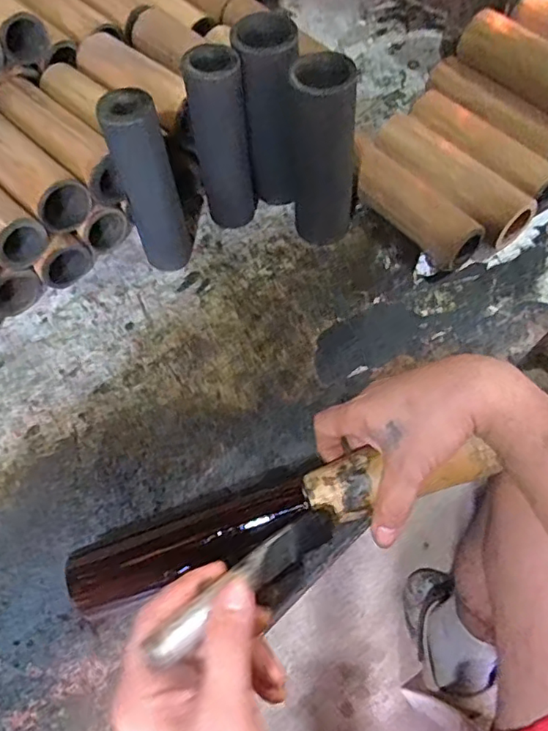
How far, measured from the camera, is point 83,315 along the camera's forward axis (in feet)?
1.872

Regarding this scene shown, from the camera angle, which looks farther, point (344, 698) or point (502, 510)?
point (344, 698)

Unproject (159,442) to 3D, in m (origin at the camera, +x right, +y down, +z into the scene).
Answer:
(-0.101, 0.068, 0.493)

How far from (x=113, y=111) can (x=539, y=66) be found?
42.2cm

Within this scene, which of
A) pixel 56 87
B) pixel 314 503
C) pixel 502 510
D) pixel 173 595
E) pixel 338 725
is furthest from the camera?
pixel 338 725

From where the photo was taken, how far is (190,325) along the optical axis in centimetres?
55.6

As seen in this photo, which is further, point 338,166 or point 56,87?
point 56,87

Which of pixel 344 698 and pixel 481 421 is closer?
pixel 481 421

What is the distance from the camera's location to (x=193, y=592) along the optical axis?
30.2 cm

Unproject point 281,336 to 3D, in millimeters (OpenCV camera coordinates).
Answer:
(7, -28, 541)

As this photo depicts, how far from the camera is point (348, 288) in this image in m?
0.564

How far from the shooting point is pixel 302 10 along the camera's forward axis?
790 millimetres

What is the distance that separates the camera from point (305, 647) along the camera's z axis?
0.889 metres

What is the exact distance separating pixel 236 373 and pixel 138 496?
0.458 ft

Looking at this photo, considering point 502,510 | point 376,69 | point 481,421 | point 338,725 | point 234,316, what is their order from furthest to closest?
point 338,725
point 376,69
point 234,316
point 502,510
point 481,421

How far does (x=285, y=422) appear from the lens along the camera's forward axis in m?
0.494

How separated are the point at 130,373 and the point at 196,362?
0.209 feet

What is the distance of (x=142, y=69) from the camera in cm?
57.8

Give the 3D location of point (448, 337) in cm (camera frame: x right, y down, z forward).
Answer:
(16.5, -2.6, 52.8)

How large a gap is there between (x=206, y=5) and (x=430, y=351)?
0.554 meters

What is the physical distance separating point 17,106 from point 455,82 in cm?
47.5

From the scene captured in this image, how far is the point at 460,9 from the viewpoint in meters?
0.663

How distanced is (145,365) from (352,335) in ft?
0.654
